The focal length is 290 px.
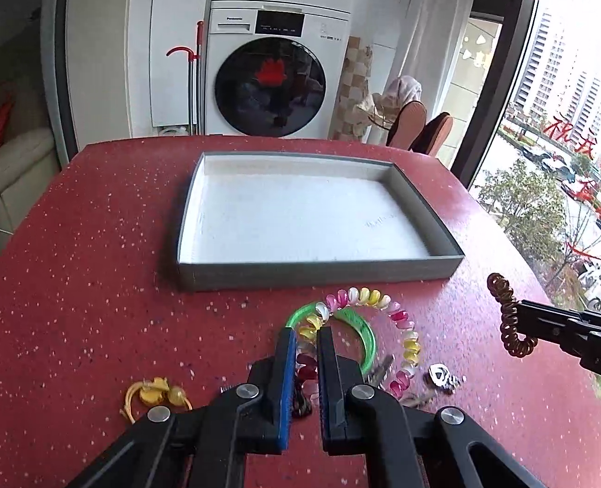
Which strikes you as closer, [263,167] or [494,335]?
[494,335]

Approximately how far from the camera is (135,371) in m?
0.179

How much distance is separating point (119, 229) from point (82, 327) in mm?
132

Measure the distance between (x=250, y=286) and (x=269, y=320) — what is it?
35 mm

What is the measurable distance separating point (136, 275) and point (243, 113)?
1149 millimetres

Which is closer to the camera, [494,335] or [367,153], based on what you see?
[494,335]

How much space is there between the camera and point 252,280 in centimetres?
24.3

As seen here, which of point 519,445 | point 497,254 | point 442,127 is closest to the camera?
point 519,445

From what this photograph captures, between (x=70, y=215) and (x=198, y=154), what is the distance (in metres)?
0.226

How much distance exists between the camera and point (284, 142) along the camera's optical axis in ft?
1.670

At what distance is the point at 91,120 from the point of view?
80.7 cm

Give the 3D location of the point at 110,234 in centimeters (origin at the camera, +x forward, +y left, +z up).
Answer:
(28.1, 22.0, 1.4)

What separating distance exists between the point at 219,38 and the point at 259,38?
6.60 inches

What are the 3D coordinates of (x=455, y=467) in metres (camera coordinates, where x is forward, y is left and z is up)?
(0.043, -0.035, -0.050)

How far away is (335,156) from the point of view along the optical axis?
1.339 ft

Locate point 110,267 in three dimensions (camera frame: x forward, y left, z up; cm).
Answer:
(24.8, 19.5, -2.0)

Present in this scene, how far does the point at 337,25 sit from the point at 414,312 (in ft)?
4.095

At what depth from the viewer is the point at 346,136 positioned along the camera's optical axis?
142.2 cm

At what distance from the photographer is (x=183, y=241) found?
0.241 metres

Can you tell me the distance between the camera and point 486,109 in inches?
33.76

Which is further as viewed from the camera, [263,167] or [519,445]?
[263,167]

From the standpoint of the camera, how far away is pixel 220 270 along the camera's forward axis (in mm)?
226

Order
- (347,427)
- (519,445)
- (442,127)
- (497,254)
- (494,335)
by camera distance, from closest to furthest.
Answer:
(347,427) < (519,445) < (494,335) < (497,254) < (442,127)
